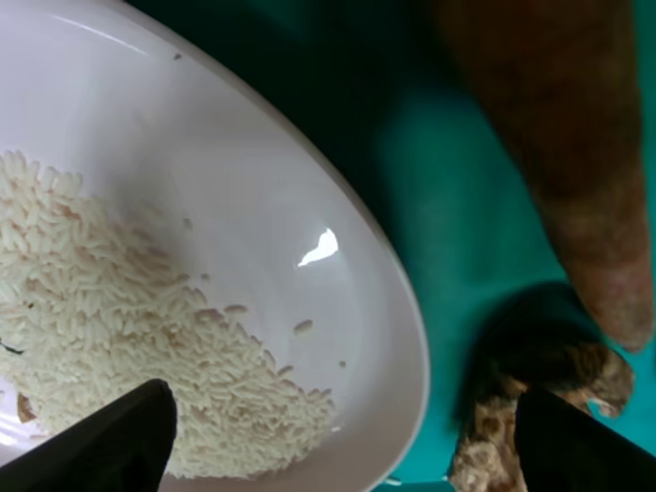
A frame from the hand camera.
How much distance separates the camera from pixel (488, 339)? ~11.9 cm
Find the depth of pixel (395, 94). ~8.7 cm
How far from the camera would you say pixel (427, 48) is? ~8.2 cm
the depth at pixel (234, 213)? ~10.2 cm
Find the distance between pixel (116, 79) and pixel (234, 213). ~3.5 cm
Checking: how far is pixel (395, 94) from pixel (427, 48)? ~1.0 cm
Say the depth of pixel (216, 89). ~8.6 cm
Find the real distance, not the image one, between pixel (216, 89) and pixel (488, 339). ~9.2 cm
